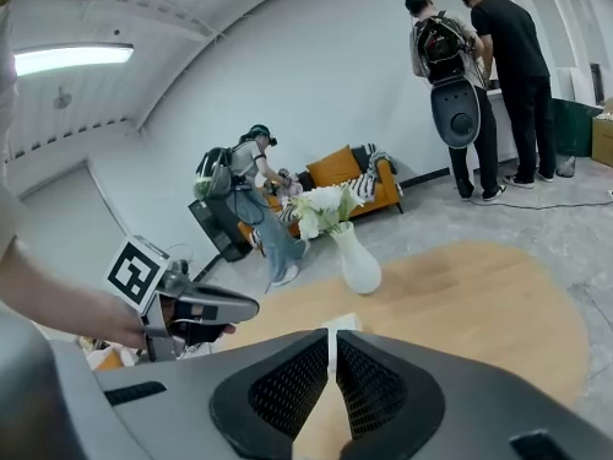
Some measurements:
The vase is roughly 7.7 cm across.
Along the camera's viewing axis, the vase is 44.9 cm out.
